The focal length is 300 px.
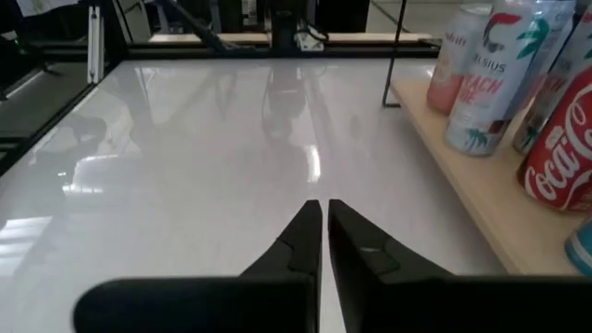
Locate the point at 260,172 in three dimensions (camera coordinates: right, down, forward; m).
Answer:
(-0.044, 0.007, 0.377)

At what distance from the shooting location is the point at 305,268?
0.06 m

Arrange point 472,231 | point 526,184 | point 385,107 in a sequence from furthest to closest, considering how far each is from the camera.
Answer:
point 385,107, point 472,231, point 526,184

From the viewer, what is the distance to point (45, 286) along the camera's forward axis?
25.7 centimetres

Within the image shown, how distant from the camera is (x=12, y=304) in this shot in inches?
9.62

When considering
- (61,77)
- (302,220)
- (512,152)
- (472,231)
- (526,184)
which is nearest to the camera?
(302,220)

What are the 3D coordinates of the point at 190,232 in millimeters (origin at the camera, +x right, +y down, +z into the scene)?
(-106, 67, 303)

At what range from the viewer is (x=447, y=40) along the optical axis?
37.0cm

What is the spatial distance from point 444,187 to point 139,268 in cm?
33.9

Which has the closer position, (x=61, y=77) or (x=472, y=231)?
(x=472, y=231)

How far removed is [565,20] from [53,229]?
50.5 cm

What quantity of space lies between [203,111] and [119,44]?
1.071 feet

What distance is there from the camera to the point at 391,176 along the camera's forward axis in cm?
37.3

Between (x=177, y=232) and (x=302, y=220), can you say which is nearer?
(x=302, y=220)

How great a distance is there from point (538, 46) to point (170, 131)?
43.8cm

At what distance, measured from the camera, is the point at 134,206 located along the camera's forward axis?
32.9 cm

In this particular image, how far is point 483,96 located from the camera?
295 millimetres

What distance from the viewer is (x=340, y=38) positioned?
0.75 m

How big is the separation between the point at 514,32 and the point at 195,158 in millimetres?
363

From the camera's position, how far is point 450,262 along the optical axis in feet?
0.93

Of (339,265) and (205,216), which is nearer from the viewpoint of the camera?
(339,265)

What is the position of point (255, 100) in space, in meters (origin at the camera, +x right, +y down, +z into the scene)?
(-0.069, -0.115, 0.523)

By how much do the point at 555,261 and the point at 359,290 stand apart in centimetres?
25.1
